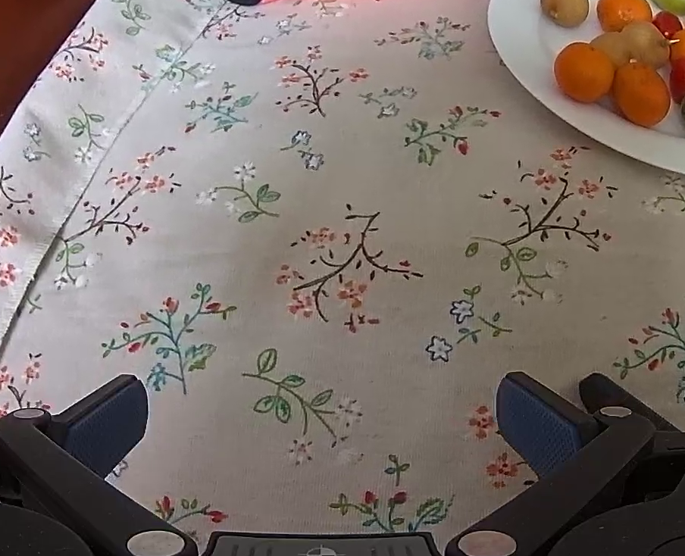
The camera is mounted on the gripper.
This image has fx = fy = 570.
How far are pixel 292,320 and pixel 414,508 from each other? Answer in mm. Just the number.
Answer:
85
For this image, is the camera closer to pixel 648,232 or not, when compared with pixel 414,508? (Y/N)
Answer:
N
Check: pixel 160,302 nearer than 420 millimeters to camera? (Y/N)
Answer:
Y
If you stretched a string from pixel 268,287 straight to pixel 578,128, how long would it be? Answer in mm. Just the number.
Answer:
156
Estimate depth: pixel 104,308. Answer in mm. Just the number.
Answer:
231
